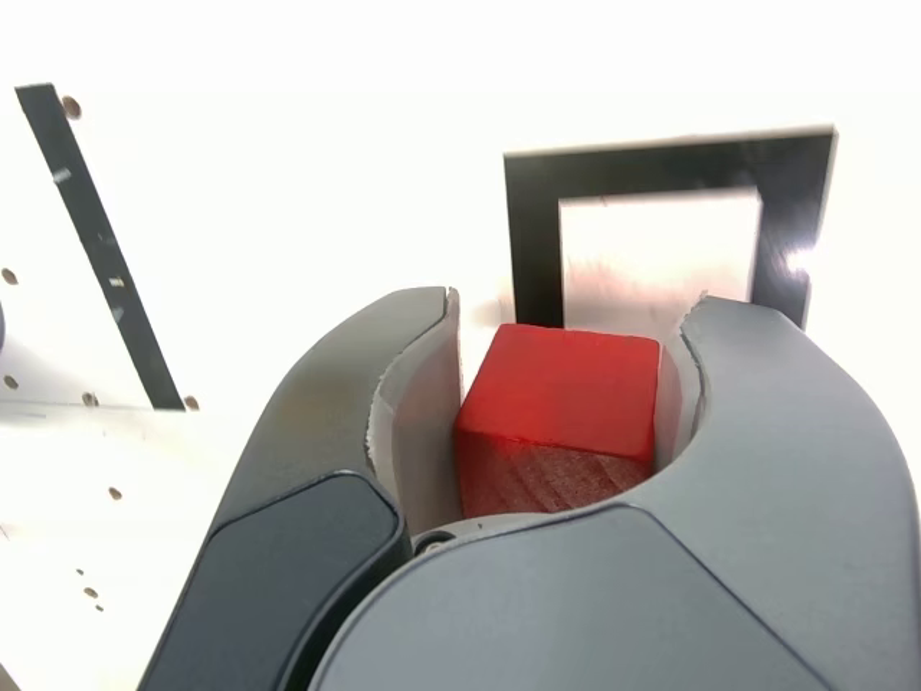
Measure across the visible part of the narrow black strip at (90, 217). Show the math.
Actual span ~ 14.8 cm
Edge pixels: (34, 85), (173, 409)
Span in pixels = sqrt((173 - 34)**2 + (409 - 85)**2) = 353 px
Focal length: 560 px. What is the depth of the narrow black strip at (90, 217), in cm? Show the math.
Distance = focal length * actual span / span in pixels = 560 * 14.8 / 353 = 23.5 cm
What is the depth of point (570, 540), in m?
0.060
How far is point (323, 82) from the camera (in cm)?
18.8
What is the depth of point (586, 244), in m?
0.191
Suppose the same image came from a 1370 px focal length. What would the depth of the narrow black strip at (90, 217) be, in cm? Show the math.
Distance = focal length * actual span / span in pixels = 1370 * 14.8 / 353 = 57.4 cm
